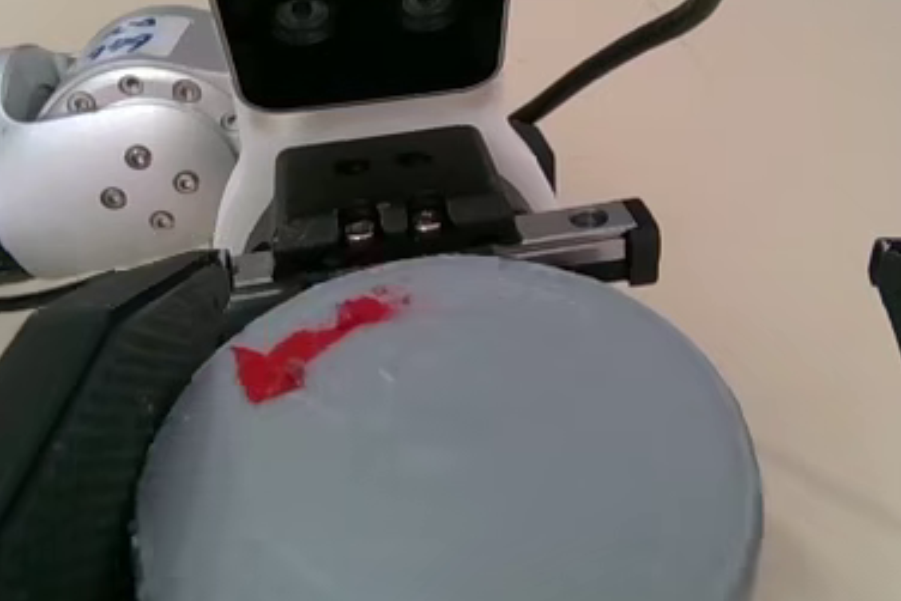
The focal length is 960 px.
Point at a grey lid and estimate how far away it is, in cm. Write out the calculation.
Pixel: (468, 551)
Opposite edges: (137, 512), (758, 512)
Span in pixels = 758 - 137 = 621 px
True span: about 4.6 cm
Distance from the camera = focal length * true span / span in pixels = 960 * 4.6 / 621 = 7.1 cm
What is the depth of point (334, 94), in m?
0.145
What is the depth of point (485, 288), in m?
0.086
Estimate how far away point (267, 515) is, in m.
0.069
